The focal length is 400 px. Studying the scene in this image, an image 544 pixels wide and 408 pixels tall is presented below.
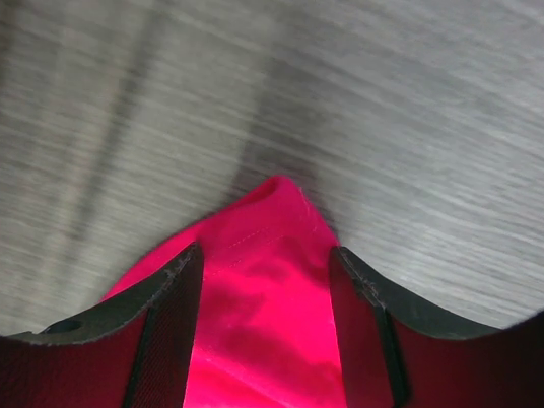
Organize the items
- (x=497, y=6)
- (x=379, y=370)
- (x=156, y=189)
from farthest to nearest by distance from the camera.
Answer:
(x=156, y=189)
(x=497, y=6)
(x=379, y=370)

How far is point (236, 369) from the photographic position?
163 mm

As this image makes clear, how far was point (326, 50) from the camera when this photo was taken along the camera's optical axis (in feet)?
0.406

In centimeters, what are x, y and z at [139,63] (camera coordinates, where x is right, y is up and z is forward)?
(-4.2, 4.5, 12.7)

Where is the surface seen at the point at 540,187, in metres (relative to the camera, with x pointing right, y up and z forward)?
(0.096, 0.006, 0.140)

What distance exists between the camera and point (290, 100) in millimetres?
131

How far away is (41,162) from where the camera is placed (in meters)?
0.142

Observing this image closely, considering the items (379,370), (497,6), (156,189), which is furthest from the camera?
(156,189)

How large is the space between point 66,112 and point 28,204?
0.041m

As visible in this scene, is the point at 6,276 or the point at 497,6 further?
the point at 6,276

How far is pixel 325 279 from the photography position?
15.4 cm

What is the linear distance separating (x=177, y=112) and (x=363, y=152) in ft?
0.212

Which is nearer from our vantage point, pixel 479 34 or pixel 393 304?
pixel 393 304

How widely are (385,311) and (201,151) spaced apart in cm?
8.3

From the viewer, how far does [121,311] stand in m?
0.085

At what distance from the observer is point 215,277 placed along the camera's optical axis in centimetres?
15.3

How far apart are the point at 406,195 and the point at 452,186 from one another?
0.016 meters

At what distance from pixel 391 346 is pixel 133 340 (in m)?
0.048

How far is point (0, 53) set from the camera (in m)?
0.127

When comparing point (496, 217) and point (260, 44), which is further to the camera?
point (496, 217)

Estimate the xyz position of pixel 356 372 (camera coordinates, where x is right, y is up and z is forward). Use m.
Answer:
(0.022, -0.044, 0.102)

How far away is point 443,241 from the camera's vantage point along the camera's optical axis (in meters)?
0.150

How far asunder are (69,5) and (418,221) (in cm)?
13.6
